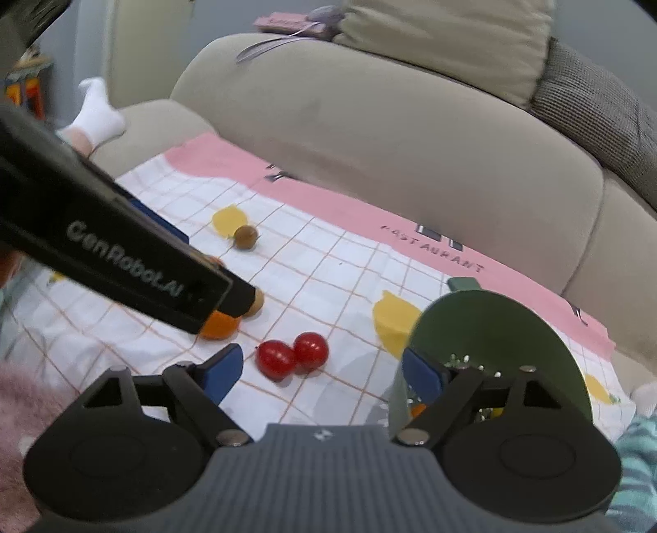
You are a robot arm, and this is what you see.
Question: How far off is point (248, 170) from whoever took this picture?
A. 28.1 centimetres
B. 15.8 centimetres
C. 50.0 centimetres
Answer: C.

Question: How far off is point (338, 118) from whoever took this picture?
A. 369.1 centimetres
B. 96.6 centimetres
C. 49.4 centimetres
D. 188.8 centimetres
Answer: C.

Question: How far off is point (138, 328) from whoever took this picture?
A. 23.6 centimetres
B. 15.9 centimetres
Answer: A.

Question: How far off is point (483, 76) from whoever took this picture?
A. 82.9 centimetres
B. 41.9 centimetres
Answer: B.

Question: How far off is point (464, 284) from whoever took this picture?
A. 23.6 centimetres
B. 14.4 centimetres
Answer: A.

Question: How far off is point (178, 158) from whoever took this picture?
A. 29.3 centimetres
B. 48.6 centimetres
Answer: B.

